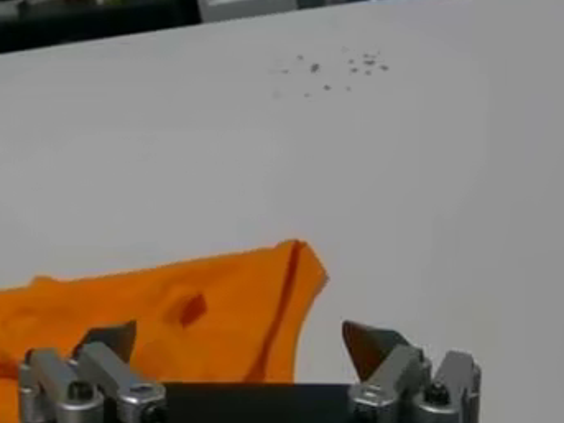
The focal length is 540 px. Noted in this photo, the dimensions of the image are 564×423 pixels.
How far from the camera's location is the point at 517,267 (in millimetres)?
356

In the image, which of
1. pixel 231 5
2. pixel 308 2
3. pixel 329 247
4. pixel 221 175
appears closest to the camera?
pixel 329 247

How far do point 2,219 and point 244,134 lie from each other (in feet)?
0.75

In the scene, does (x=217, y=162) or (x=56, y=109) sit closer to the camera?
(x=217, y=162)

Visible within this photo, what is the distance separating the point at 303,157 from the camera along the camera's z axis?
0.46m

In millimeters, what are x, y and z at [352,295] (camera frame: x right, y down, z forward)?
(43, 53, 350)

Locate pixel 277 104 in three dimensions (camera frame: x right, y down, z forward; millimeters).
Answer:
(-6, -104, 525)

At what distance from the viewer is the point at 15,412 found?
30.1 cm

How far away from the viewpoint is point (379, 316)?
1.107 feet

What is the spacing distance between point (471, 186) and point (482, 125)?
79mm

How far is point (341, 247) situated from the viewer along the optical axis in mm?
381

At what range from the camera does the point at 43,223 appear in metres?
0.43

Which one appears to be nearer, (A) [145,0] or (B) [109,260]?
(B) [109,260]

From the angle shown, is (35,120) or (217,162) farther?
(35,120)

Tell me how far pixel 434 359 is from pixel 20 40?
6.328ft

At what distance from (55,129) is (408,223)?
37.1cm

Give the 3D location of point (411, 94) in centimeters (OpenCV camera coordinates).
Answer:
(11.7, -10.7, 51.1)

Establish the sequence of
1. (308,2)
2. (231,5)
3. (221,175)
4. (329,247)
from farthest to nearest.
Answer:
(308,2) → (231,5) → (221,175) → (329,247)

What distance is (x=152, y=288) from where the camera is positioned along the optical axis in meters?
0.36

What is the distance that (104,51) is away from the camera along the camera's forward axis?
2.187 feet

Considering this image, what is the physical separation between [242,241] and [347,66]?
257 mm

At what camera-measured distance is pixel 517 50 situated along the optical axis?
547mm

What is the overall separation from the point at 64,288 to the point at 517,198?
1.066 feet
